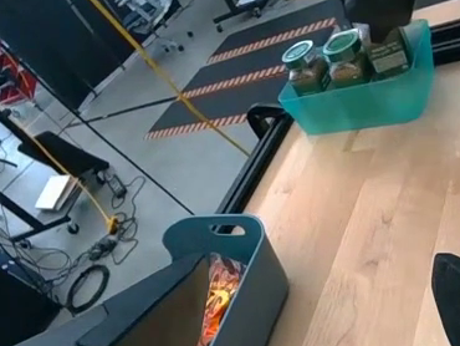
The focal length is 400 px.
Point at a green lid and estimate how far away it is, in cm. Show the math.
Pixel: (294, 59)
Endpoints: (287, 67), (312, 42)
Size in the image = √((312 - 287)² + (67 - 42)²) = 35 px
True size ≈ 4.4 cm
Distance from the camera = focal length × true size / size in the image = 400 × 4.4 / 35 = 50.3 cm
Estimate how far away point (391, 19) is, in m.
0.337
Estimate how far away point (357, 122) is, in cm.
52.0
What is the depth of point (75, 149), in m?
3.007
